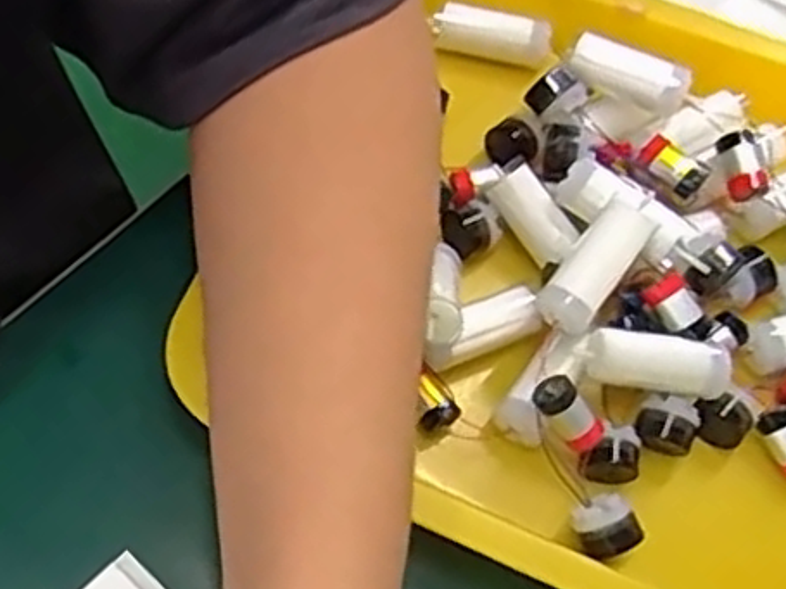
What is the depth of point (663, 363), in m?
0.367
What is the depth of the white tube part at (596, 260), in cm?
37.1
